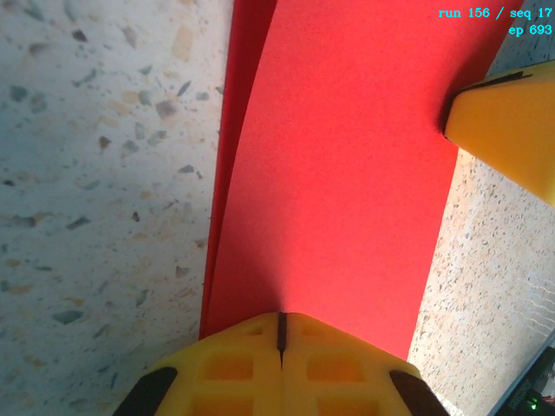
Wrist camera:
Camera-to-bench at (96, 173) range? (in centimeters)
5.6 cm

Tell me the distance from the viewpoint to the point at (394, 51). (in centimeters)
8.7 cm

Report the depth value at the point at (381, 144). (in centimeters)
9.5 cm

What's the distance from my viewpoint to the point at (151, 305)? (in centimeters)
6.9 cm

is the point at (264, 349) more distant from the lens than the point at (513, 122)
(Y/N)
N

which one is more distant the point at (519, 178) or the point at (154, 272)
The point at (519, 178)

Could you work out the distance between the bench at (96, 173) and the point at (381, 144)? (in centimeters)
7.2 cm

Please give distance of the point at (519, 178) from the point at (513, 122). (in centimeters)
1.6 cm

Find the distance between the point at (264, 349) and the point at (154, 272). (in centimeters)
2.7 cm

